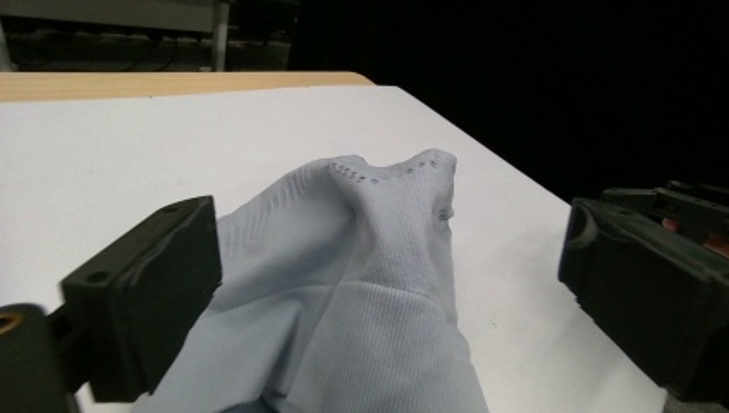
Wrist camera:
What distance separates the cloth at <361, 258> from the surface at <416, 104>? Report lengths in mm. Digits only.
503
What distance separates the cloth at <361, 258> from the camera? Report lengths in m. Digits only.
0.156
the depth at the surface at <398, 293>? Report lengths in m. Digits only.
0.141
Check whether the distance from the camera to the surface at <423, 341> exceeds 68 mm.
yes
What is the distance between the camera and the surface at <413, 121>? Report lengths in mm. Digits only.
555
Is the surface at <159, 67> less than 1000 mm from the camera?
no
